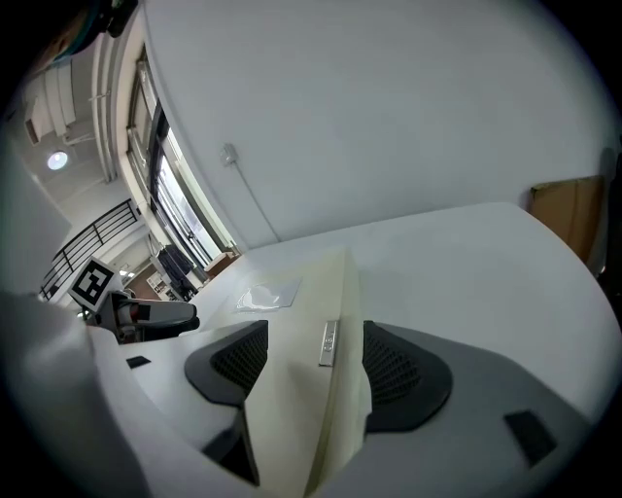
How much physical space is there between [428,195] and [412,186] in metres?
0.06

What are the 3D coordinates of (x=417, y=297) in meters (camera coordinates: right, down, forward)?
(0.136, 0.061, 0.156)

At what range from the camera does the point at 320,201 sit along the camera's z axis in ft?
1.78

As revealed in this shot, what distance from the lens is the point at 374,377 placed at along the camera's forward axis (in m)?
0.07

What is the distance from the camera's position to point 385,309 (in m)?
0.17

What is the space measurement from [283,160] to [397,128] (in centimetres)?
39.8

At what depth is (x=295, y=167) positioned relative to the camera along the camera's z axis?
0.50m

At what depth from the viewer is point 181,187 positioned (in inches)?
52.92

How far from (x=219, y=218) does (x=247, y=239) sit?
0.25 metres

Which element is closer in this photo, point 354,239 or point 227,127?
point 354,239

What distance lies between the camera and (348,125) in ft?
1.17

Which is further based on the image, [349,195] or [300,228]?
[300,228]

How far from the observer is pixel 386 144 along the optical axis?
345 millimetres

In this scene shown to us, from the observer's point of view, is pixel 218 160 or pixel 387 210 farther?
pixel 218 160

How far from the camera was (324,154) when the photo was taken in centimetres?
43.7

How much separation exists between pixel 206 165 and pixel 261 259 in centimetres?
64.9

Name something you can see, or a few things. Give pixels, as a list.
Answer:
- folder [293,322]
- small metal tag [329,343]

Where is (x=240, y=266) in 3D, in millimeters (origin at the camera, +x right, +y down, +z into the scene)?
(-344, 89, 683)
